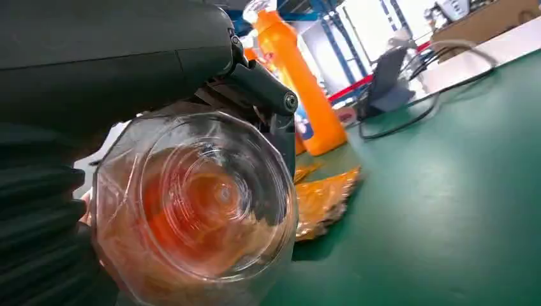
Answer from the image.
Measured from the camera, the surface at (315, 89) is 42.8 centimeters away.
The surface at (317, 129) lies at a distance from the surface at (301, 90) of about 6.5 centimeters.
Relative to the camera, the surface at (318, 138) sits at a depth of 42.4 centimeters.
